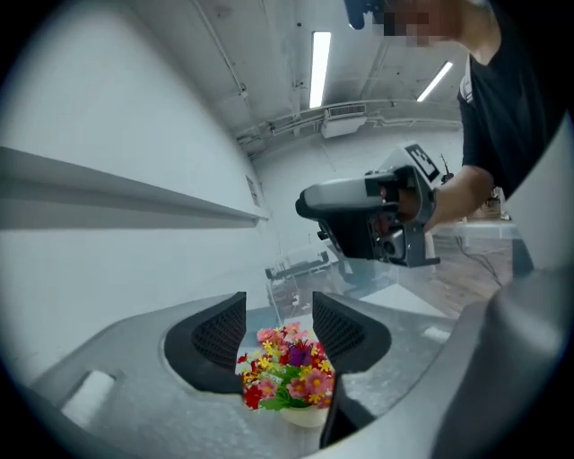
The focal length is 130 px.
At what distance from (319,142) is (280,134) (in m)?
0.964

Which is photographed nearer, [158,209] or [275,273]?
[275,273]

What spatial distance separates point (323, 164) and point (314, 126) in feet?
3.042

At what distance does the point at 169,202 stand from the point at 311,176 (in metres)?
2.833

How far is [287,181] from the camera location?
3.030m

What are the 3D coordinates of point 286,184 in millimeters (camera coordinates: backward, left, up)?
(-3032, -54, 971)

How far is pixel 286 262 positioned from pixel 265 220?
2490mm

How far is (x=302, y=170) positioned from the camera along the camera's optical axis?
2.983 metres

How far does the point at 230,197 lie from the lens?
1.326 metres

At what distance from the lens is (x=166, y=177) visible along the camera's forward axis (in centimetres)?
55.5

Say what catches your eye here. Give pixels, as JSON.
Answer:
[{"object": "flowers", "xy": [288, 371]}]

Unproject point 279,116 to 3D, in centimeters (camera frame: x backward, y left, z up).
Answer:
(-228.5, 9.7, 222.8)

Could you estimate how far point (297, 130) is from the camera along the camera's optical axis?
2.694 m

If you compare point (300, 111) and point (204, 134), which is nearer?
point (204, 134)

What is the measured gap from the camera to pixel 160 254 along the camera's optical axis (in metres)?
0.553

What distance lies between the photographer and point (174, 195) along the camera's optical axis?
0.638 metres

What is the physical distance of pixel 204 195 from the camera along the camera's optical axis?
87.3cm

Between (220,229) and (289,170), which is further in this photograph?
(289,170)
